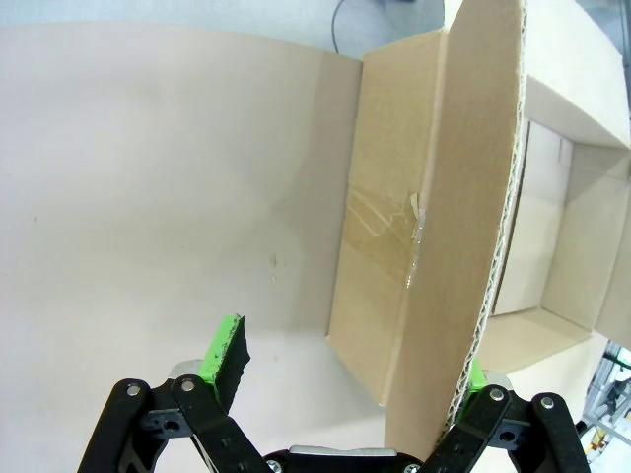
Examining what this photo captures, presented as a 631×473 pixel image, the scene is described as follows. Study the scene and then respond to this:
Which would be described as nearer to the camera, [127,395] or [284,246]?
[127,395]

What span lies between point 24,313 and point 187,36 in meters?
0.25

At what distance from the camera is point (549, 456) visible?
0.07 m

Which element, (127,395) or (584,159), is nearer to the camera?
(127,395)

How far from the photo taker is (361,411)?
14.30 inches

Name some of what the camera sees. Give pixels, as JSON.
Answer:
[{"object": "box", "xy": [463, 197]}]

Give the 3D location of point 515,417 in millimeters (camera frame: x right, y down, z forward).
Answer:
(59, 52, 86)

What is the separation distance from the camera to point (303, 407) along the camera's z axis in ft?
1.09

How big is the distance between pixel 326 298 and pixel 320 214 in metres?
0.07

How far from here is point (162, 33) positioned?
207mm

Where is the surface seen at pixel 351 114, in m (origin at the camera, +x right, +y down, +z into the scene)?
(0.028, -0.102, 0.275)

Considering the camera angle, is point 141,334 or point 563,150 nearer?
point 141,334

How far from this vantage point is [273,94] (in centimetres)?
24.9

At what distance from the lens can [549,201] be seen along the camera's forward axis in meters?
0.39

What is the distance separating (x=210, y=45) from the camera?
0.22m

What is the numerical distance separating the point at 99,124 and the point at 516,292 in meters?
0.47

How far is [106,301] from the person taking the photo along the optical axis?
0.24m

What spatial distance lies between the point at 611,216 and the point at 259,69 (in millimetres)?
439
